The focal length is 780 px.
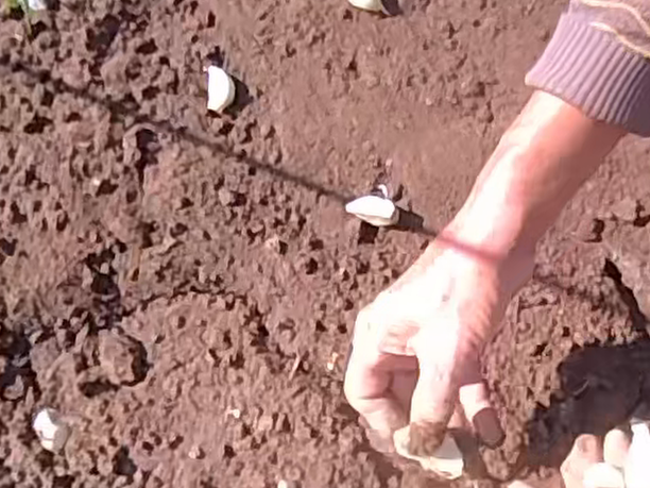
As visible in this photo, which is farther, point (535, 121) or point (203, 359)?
point (203, 359)

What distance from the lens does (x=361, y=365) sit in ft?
1.333

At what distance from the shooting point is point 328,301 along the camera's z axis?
54.7 cm

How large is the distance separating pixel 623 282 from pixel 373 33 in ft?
0.868

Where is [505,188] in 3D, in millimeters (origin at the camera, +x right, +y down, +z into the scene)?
(86, -26, 366)

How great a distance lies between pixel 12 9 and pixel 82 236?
0.188 metres

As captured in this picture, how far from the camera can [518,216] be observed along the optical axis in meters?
0.367

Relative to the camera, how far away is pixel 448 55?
58.4 cm

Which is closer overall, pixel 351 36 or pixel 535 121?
pixel 535 121

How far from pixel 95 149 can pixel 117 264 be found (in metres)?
0.087

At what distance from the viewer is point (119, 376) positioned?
1.812ft

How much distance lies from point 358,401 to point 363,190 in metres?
0.194

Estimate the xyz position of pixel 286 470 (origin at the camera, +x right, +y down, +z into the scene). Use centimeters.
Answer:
(-2.5, 15.0, 52.8)

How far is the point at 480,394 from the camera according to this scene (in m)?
0.435

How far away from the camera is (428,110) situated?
1.896ft

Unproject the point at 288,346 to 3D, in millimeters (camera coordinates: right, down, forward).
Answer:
(-25, 70, 546)

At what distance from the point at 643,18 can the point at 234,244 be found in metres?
0.321

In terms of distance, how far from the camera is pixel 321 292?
1.802ft

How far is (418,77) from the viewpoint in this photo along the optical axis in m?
0.583

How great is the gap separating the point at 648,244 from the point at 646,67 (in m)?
0.224
